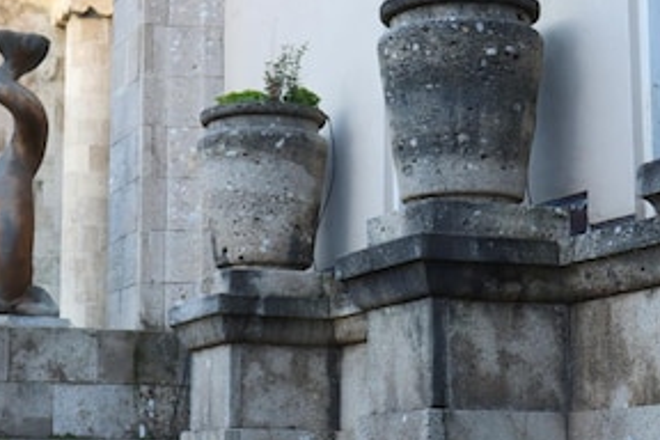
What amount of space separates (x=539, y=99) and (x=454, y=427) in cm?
217

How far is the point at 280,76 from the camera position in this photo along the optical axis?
11.6 metres

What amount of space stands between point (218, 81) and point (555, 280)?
20.9 ft

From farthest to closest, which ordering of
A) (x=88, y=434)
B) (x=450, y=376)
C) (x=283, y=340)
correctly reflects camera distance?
(x=88, y=434) → (x=283, y=340) → (x=450, y=376)

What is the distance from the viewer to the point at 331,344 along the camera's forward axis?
10.9 meters

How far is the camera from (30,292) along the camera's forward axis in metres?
13.5

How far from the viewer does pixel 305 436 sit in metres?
10.8

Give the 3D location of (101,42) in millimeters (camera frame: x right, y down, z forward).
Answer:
(-3020, -2352, 22948)

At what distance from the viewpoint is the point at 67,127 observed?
74.5 ft

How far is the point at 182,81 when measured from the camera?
14.2 m

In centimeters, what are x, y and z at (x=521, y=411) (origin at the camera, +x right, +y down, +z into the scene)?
(92, 92, 833)

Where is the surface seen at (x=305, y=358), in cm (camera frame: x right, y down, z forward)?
(-15, 87, 1086)

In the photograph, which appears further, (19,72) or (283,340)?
(19,72)

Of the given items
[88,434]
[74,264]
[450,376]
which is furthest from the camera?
[74,264]

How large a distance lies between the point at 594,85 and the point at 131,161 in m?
6.11

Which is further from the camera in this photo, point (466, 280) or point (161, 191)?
point (161, 191)

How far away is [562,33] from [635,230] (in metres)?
1.96

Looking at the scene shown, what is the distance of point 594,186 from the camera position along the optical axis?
8.98 metres

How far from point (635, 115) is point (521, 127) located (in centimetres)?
58

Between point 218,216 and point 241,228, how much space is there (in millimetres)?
182

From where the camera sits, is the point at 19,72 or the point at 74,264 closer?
the point at 19,72

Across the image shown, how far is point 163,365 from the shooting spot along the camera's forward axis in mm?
13319

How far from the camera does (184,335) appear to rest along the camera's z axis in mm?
11212
